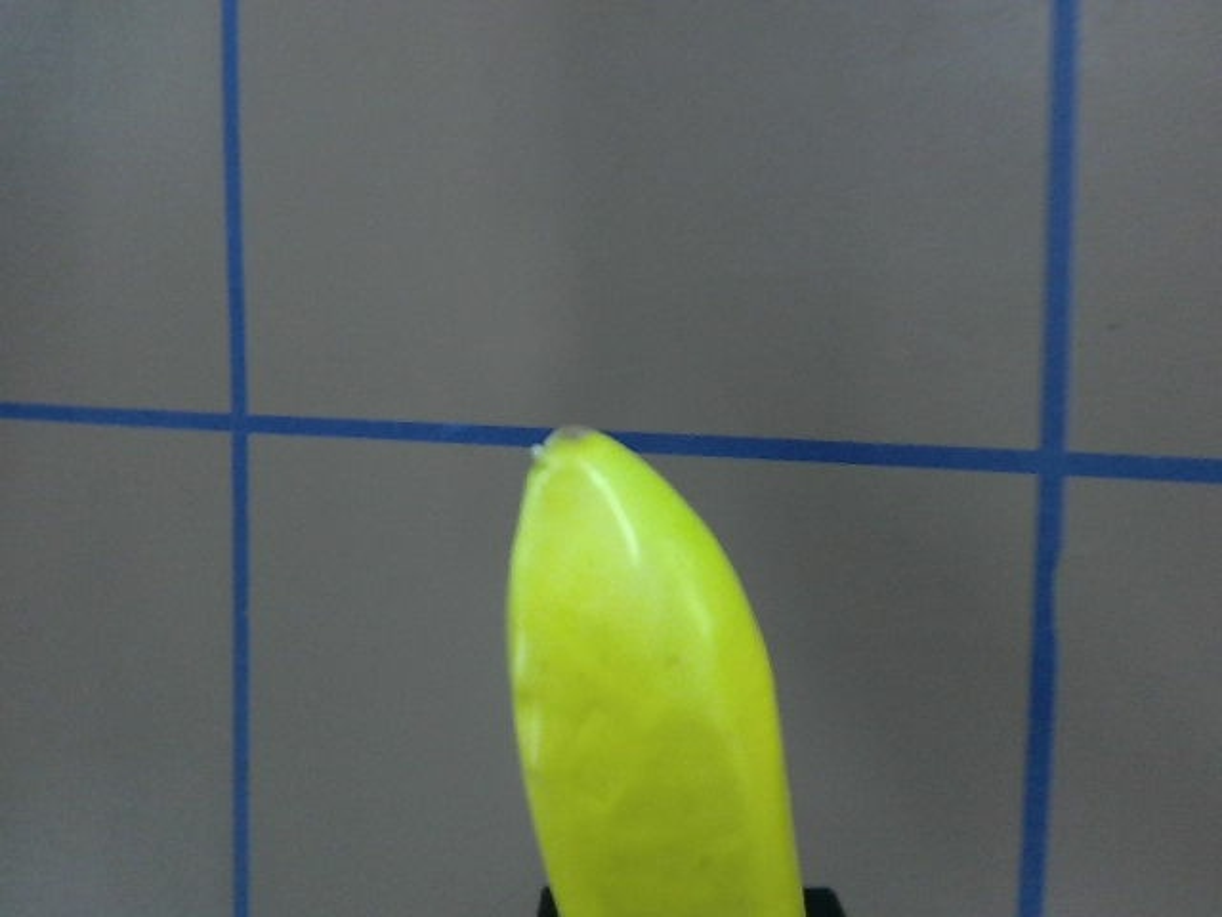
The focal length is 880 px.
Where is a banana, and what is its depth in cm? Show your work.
Pixel: (646, 725)
Edges: (512, 695), (766, 660)
Apparent span = √((766 − 512)² + (695 − 660)²) = 256 px
Actual span ≈ 4.3 cm
Depth = focal length × actual span / apparent span = 880 × 4.3 / 256 = 14.8 cm
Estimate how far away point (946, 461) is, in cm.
37.6
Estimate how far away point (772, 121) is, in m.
0.39
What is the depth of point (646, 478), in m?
0.16
